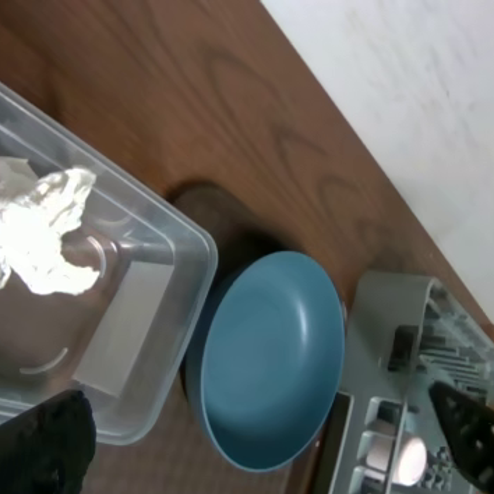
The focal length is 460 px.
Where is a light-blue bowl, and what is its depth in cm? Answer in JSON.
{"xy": [264, 360], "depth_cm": 47.3}
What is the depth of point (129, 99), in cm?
35.3
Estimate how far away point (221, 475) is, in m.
0.430
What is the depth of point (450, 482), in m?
0.778
